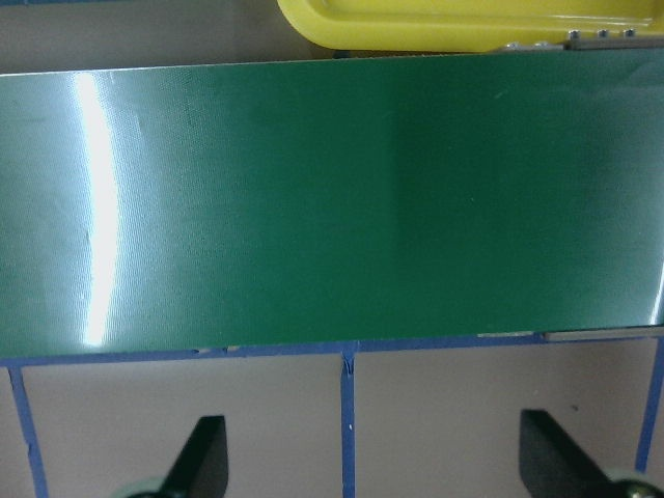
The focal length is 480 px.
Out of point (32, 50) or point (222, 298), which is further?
point (32, 50)

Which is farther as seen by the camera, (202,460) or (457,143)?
(457,143)

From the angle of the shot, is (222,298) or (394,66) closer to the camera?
(394,66)

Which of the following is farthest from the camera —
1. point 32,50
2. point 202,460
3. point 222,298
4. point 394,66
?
point 32,50

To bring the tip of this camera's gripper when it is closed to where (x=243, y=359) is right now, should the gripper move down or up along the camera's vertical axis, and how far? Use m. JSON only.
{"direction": "down", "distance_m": 0.024}

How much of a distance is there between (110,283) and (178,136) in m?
0.09

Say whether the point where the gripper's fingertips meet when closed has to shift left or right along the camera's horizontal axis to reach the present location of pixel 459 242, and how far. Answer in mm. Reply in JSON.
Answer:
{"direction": "right", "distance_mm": 54}

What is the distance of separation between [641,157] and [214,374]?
0.31m

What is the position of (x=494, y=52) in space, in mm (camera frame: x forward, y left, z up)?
(236, -77, 95)

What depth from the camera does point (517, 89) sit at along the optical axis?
0.24 metres

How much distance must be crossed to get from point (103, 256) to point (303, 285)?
108 mm

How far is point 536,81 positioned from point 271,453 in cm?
31.9

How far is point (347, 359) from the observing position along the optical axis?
0.35 meters

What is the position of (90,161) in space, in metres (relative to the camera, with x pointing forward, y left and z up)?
(0.243, 0.125, 0.043)

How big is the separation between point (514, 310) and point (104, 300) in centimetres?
22.7

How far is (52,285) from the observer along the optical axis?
0.26 metres

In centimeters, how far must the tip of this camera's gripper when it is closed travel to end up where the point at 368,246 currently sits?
11.5

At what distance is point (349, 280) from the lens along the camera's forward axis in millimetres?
262

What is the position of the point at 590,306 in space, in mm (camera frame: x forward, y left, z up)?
(270, -143, -34)

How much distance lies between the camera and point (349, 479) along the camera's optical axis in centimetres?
38.5

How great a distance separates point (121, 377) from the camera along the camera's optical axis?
35.4 cm

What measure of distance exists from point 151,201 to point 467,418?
0.28m

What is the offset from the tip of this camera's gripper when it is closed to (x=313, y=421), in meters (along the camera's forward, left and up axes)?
(0.210, 0.029, -0.075)

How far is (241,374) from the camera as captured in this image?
1.168 ft

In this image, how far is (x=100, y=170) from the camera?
24.4cm

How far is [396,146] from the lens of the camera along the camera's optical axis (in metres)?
0.24

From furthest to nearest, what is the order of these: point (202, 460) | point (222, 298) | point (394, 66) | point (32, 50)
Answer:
point (32, 50), point (222, 298), point (394, 66), point (202, 460)
